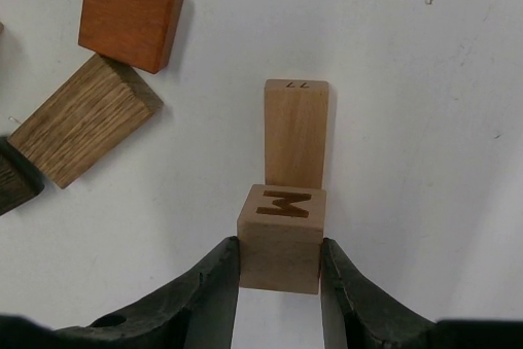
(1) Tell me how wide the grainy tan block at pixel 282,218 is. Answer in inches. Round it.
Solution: The true width of the grainy tan block at pixel 282,218 is 1 in.
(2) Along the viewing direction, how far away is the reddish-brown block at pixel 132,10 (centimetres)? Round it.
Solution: From where the picture was taken, the reddish-brown block at pixel 132,10 is about 14 cm away.
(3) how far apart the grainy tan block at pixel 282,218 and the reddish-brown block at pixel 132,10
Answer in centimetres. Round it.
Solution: The segment joining the grainy tan block at pixel 282,218 and the reddish-brown block at pixel 132,10 has a length of 9 cm.
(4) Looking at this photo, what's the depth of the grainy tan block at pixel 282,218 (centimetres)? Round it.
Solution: The grainy tan block at pixel 282,218 appears at a camera distance of 14 cm.
